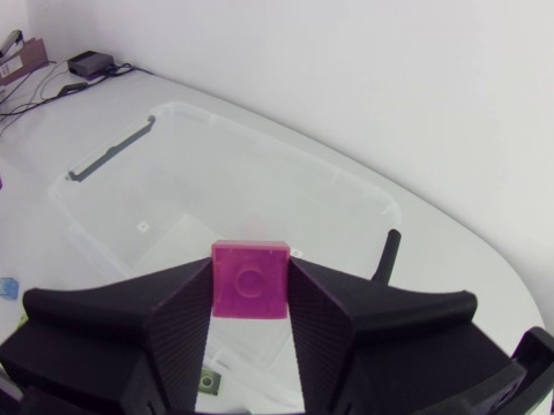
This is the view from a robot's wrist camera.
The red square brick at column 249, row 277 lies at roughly 3.8 in from the camera.
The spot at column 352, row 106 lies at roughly 18.4 in from the camera.
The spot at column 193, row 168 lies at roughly 12.5 in from the camera.
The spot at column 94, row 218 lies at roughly 9.3 in from the camera.
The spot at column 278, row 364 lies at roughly 10.8 in from the camera.
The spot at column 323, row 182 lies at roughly 9.5 in from the camera.
